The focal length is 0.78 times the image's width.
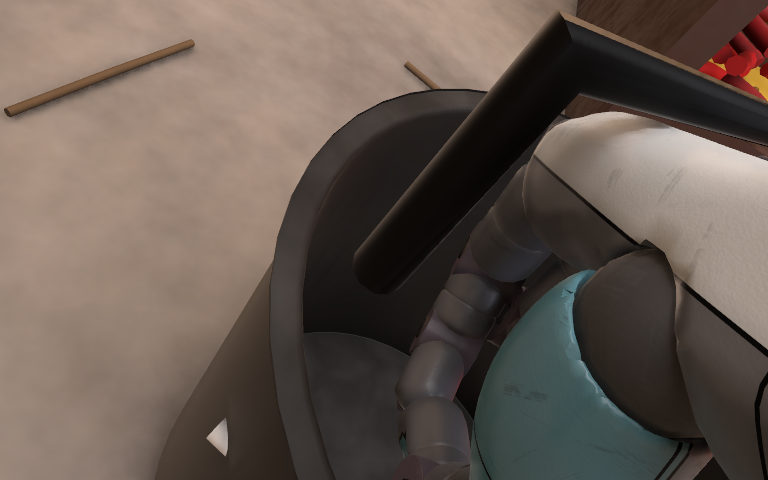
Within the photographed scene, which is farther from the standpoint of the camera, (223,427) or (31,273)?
(31,273)

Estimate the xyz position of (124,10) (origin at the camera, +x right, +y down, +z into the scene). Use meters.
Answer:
(-0.299, -0.264, 0.695)

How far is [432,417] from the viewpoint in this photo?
18.0cm

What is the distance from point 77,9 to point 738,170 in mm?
733

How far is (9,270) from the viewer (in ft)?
1.550

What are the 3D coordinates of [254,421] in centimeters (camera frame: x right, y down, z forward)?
(-4.9, 6.9, 22.9)

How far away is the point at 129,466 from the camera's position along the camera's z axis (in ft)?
1.421

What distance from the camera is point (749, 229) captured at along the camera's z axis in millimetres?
81

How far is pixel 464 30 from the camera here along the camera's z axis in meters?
1.052

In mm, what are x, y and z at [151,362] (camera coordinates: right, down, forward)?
(-186, 98, 482)

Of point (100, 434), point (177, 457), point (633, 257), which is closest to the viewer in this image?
point (633, 257)

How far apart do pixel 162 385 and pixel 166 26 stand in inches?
17.48

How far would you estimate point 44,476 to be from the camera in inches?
16.01

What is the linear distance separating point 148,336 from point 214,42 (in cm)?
40.1

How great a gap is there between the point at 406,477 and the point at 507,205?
8.1cm

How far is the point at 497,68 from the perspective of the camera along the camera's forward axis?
1028mm

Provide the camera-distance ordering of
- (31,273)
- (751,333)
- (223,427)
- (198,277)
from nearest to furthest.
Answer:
(751,333) < (223,427) < (31,273) < (198,277)

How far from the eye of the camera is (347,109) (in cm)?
77.9

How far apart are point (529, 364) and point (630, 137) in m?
0.051

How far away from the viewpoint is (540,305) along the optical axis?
106 mm

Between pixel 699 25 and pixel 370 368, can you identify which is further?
pixel 699 25

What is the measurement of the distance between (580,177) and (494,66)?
960 mm

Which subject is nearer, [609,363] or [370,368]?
[609,363]
